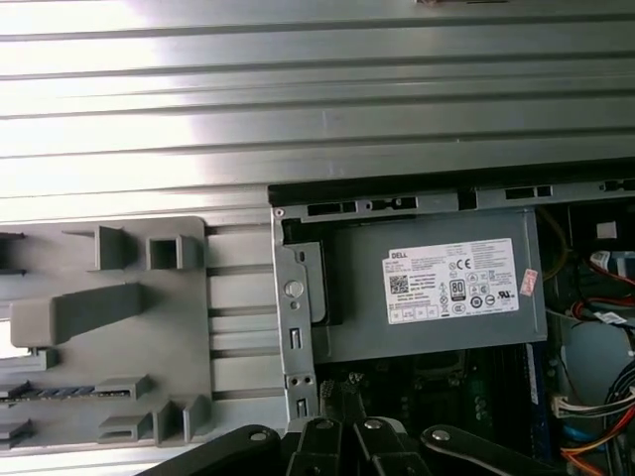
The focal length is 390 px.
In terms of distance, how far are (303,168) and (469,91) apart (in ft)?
0.607

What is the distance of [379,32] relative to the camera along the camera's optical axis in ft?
1.287

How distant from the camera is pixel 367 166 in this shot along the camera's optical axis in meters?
0.389

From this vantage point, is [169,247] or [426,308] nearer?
[426,308]

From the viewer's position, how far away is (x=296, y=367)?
0.210m

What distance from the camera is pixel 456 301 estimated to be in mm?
227

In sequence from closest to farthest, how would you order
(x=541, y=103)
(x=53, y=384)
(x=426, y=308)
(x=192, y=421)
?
(x=426, y=308), (x=192, y=421), (x=53, y=384), (x=541, y=103)

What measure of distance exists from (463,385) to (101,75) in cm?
46.1

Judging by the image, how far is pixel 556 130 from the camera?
0.394m

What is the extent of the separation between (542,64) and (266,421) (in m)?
0.450

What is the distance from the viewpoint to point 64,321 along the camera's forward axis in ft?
0.795

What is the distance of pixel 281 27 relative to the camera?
39.1 centimetres

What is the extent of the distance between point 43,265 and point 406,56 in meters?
0.408

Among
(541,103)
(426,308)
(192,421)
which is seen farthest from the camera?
(541,103)

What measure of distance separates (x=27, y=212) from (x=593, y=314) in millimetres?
533

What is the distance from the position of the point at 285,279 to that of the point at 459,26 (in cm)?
34.3

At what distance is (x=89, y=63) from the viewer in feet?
1.262

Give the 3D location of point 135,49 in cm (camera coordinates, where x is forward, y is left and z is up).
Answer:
(38.6, 17.9, 19.3)

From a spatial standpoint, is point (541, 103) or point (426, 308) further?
point (541, 103)

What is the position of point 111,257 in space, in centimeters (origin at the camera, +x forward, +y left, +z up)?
(35.2, 18.4, -1.2)

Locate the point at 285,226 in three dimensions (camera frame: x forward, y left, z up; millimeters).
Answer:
(215, 17, 9)

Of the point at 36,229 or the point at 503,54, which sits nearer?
the point at 36,229

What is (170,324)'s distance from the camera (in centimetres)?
37.1
